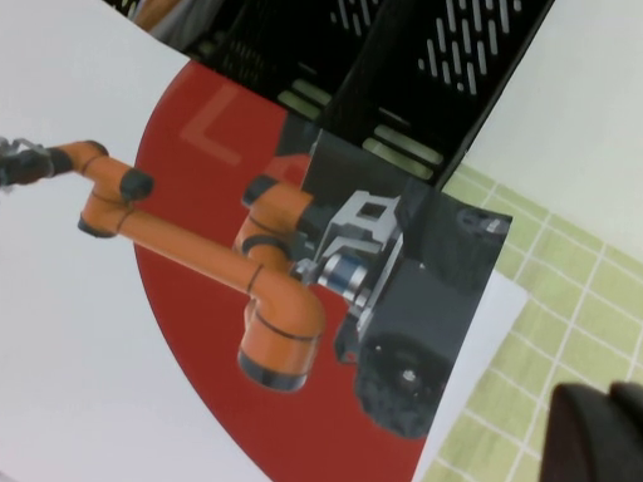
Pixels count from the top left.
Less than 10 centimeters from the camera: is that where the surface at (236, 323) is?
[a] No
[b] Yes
a
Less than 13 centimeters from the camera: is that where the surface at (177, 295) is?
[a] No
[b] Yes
a
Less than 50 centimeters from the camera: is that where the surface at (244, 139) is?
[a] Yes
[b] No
a
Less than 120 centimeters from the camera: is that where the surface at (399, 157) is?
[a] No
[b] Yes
b
